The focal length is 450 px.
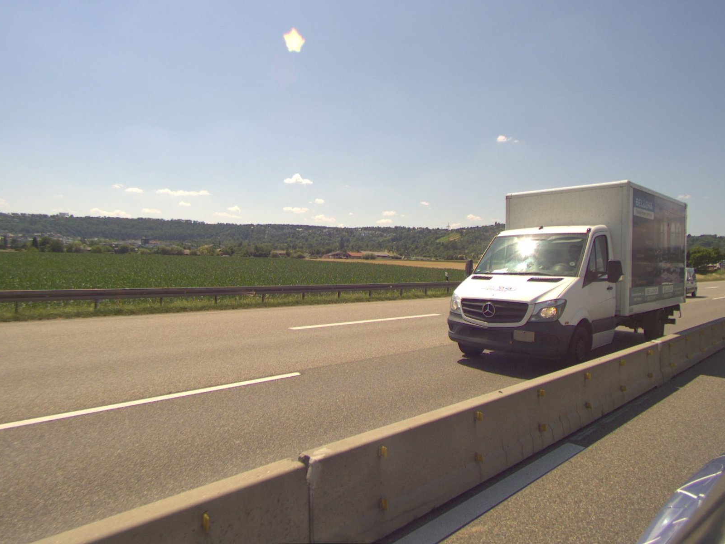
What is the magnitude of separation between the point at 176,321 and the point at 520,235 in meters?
8.59

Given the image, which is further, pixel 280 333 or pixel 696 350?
pixel 280 333

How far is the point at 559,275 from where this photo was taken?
23.2ft

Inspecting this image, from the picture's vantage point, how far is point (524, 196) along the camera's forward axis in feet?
31.0

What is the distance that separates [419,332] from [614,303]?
13.1 feet

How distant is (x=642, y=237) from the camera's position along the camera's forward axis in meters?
8.32

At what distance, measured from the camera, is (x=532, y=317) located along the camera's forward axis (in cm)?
681

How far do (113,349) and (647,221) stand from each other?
981 cm

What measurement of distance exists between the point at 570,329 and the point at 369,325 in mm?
5762

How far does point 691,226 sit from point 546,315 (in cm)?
655

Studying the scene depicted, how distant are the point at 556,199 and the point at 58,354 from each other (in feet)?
30.6

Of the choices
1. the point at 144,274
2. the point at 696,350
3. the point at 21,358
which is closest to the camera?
the point at 21,358

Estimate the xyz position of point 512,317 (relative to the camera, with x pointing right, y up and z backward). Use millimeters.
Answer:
(2226, -647, -6921)

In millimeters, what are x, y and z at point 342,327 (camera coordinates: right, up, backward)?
(-512, -1320, -11216)

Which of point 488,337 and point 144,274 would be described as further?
point 144,274

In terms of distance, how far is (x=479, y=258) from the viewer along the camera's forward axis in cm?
887

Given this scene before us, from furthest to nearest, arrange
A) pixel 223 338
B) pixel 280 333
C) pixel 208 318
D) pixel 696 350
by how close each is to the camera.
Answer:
pixel 208 318 > pixel 280 333 > pixel 223 338 > pixel 696 350

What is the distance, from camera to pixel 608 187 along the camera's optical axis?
327 inches

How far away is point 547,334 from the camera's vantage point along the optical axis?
666 cm

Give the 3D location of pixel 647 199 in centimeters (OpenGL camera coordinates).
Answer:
(512, 125, -850)

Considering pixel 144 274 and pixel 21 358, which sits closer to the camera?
pixel 21 358

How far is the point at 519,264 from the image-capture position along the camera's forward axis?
29.8ft

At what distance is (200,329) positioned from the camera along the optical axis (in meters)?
10.3
